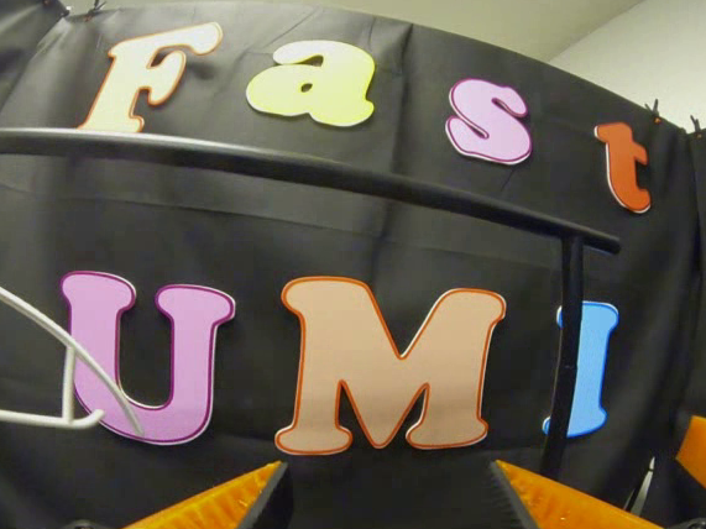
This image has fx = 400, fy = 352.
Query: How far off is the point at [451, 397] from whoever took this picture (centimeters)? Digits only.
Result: 52.9
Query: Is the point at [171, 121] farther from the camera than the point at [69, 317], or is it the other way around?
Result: point at [171, 121]
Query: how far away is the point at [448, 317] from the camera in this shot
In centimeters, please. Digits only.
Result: 54.5
